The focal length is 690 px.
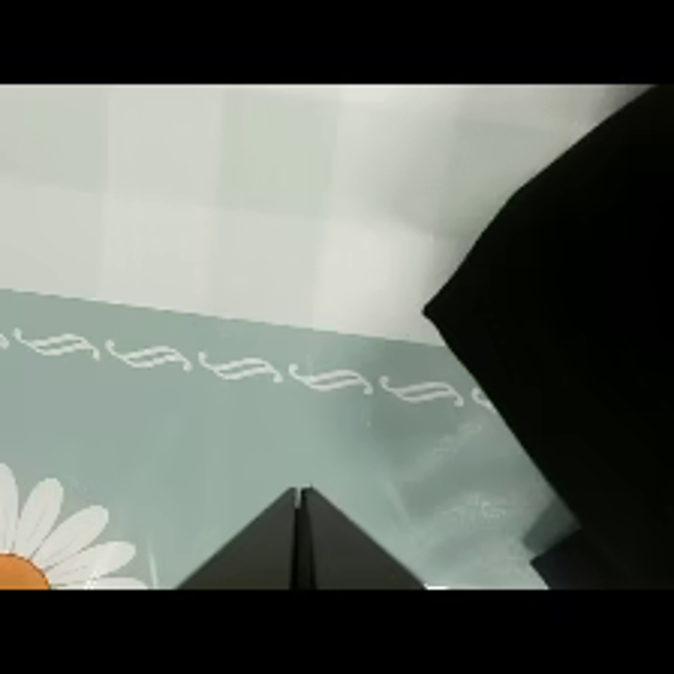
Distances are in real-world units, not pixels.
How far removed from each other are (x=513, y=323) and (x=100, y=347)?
0.533 feet

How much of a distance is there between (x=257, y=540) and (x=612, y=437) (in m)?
0.176

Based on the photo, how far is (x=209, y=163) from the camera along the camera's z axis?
10.02 inches

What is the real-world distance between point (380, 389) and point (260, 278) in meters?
0.066

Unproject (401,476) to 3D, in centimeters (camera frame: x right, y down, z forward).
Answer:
(4.6, 4.3, 29.0)

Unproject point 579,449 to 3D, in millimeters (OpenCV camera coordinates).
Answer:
(113, 30, 273)

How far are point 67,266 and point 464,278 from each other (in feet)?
0.501

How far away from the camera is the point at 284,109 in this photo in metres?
0.247

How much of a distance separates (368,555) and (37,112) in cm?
20.2

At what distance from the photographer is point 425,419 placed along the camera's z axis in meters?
0.282

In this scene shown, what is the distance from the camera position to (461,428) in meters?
0.282

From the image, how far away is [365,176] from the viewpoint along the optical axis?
0.832 ft

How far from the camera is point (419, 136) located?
0.816 feet

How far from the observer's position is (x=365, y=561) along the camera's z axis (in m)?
0.143

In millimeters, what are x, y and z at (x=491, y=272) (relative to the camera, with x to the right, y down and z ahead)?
(74, -38, 255)

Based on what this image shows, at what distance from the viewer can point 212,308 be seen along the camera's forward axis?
273 mm

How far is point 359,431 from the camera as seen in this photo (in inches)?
11.22

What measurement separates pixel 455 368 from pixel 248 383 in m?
0.084
